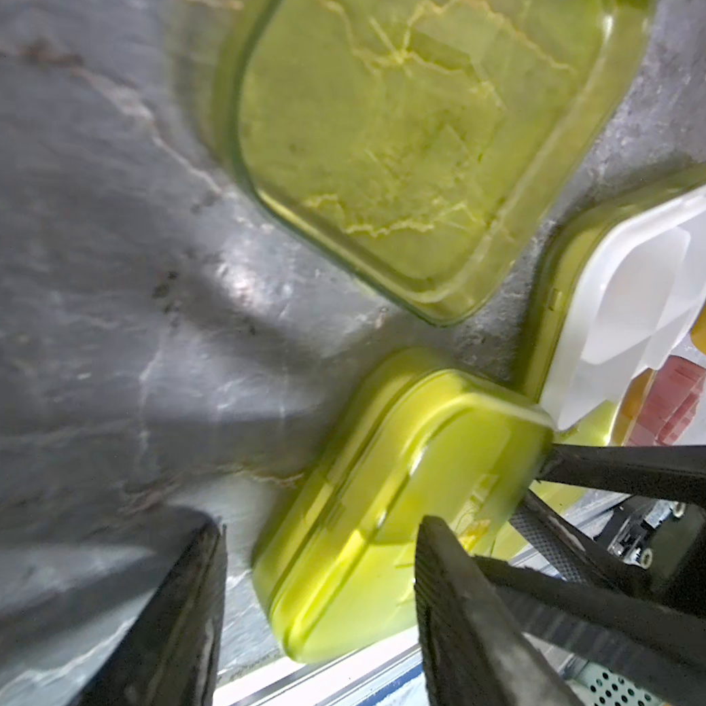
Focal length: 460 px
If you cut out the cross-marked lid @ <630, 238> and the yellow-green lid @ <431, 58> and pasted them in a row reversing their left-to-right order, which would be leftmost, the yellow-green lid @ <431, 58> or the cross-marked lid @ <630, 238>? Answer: the cross-marked lid
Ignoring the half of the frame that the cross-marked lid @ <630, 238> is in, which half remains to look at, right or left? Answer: left
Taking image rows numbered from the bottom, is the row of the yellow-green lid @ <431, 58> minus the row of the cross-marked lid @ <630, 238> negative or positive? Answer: positive
